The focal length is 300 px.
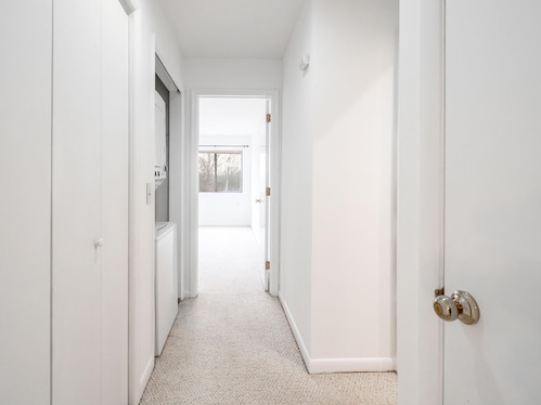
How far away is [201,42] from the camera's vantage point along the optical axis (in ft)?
8.67

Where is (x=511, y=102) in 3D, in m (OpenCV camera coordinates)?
(0.45, -0.19, 0.61)

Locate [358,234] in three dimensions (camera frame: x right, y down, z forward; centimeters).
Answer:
(54, 20, 198)

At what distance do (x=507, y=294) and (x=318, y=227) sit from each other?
4.35ft

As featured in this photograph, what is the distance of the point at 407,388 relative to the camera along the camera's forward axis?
94 centimetres

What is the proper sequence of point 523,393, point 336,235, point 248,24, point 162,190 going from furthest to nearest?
point 162,190, point 248,24, point 336,235, point 523,393

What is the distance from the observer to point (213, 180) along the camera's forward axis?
8.34 m

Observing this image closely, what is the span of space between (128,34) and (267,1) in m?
1.12

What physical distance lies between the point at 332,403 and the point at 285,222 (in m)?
1.52

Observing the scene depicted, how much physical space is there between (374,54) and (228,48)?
1.46 meters

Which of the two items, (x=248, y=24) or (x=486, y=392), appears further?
(x=248, y=24)

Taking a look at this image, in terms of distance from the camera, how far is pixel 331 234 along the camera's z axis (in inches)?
77.2

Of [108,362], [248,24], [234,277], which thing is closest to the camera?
[108,362]

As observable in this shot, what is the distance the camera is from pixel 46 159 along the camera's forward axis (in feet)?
2.55

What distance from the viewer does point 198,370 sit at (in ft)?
6.35

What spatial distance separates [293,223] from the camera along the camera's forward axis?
2.53 metres

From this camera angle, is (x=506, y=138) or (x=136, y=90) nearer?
(x=506, y=138)

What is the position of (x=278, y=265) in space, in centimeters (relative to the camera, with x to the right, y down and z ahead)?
(6, 66, 322)

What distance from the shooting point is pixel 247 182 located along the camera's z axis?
330 inches

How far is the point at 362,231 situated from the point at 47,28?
1.82 metres

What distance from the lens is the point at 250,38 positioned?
2618mm

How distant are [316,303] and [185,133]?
77.6 inches

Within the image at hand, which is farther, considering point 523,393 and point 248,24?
point 248,24
